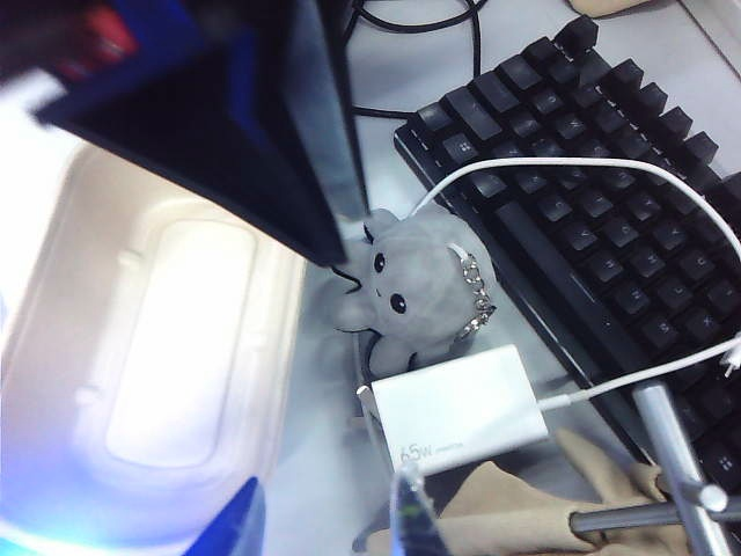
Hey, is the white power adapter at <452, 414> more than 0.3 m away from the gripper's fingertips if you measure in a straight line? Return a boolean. false
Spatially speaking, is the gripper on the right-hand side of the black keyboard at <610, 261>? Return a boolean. false
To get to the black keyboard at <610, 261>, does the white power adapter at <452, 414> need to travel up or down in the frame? up
